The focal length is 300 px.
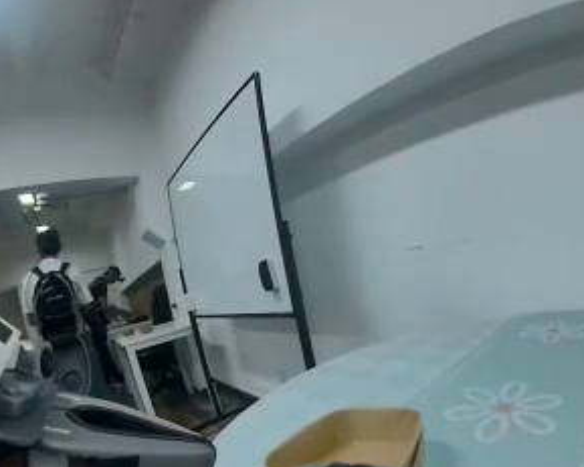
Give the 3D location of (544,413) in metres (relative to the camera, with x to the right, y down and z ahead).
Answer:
(0.312, 0.210, 0.251)

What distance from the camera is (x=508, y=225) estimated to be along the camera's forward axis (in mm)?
756

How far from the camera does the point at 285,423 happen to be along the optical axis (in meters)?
0.423

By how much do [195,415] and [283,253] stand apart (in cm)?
199.7

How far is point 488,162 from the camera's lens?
0.804 meters

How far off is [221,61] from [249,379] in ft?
7.077

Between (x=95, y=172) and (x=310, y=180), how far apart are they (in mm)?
2279

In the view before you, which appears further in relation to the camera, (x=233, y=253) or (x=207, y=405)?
(x=207, y=405)

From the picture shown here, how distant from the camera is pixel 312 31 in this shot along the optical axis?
1.177m

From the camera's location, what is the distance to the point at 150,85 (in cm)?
317.4

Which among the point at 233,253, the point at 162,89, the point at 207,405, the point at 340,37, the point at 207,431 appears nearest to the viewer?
the point at 340,37

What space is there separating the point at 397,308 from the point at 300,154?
811 mm

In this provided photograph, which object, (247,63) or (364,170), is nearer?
(364,170)

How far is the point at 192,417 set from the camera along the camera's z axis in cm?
220.7

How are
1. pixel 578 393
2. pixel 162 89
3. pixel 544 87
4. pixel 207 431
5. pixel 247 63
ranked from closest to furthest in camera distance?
pixel 578 393 → pixel 544 87 → pixel 247 63 → pixel 207 431 → pixel 162 89

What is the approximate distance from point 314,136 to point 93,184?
2558 mm

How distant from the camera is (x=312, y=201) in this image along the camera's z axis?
57.02 inches

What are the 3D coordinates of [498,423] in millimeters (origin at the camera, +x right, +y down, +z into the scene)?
(250, 224, 268)

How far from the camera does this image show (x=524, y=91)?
27.74 inches

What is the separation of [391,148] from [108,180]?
9.058ft

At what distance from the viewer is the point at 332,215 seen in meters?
1.351

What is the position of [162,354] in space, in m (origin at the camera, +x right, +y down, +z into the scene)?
(-1.420, 1.218, 3.035)

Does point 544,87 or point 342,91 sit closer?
point 544,87
